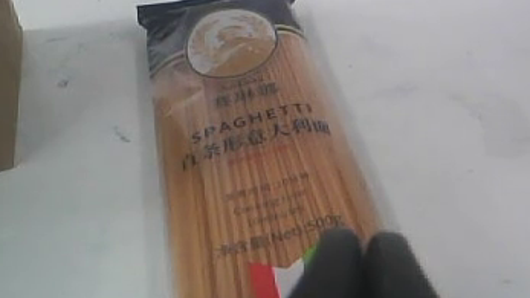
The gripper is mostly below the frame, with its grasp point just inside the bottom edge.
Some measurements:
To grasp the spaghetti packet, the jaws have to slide left.
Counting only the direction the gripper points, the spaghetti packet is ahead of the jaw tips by 198 mm.
